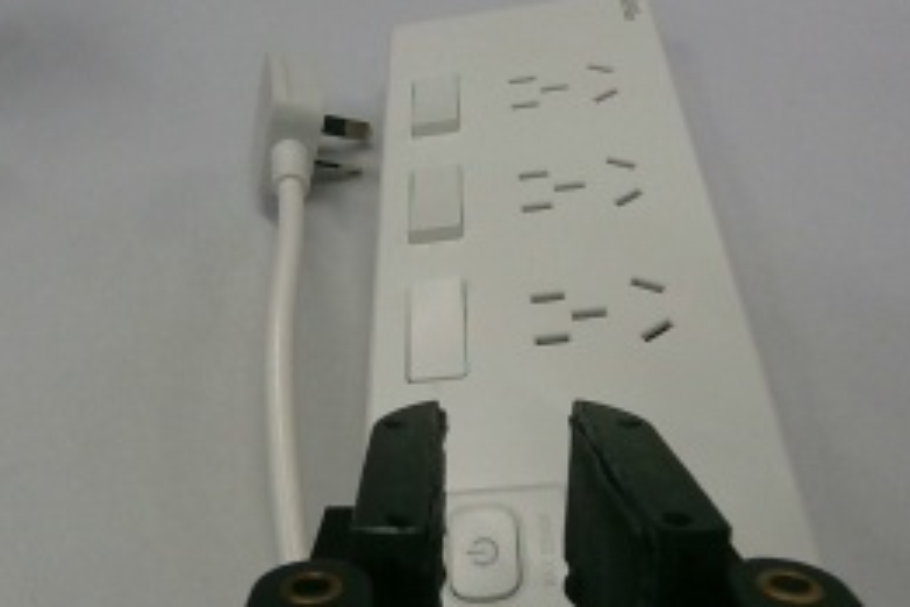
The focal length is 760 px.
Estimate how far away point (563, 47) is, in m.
0.235
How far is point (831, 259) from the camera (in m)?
0.206
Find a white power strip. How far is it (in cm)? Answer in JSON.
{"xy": [559, 298], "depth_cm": 17.9}
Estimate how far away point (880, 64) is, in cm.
24.8
